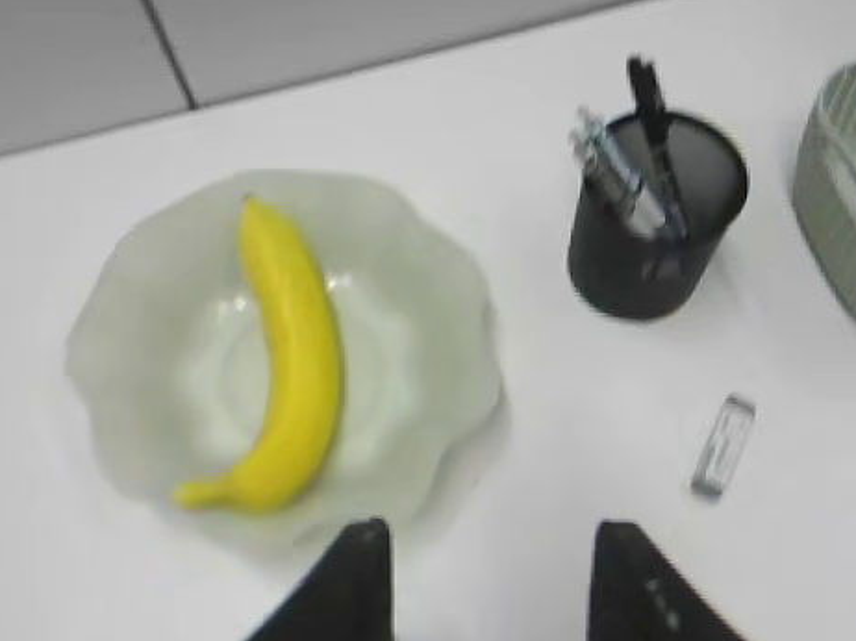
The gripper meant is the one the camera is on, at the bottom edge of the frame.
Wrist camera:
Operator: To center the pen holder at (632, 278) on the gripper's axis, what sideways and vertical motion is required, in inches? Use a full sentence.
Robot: The alignment correction needed for the pen holder at (632, 278) in the end effector's frame is 3.1 in right and 2.6 in down.
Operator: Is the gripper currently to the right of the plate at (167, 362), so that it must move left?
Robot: Yes.
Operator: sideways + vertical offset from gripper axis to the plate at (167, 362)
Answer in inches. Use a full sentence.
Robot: In the gripper's own frame, pointing the fingers straight at the plate at (167, 362) calls for a shift of 6.7 in left and 4.5 in down.
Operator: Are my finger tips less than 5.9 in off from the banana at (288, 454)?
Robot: No.
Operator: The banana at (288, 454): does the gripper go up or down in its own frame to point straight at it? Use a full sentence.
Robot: In the end effector's frame, the vertical direction toward the banana at (288, 454) is down.
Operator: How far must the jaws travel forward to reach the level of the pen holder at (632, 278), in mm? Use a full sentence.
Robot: The remaining forward travel before the fingers are even with the pen holder at (632, 278) is 360 mm.
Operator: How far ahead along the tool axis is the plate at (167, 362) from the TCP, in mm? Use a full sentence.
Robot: Counting only the direction the gripper points, the plate at (167, 362) is ahead of the jaw tips by 358 mm.
